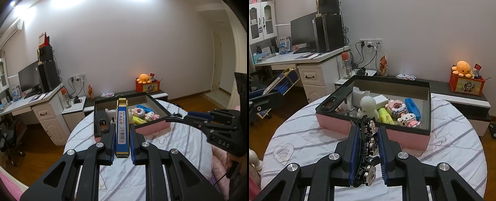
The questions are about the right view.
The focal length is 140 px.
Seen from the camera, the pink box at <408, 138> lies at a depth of 27.0 cm.
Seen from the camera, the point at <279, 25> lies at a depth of 163.2 cm.
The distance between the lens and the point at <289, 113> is 161.5 cm.
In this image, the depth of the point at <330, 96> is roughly 38.4 cm.
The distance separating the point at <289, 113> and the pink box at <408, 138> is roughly 180.4 cm.
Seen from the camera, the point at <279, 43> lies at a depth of 175.7 cm.
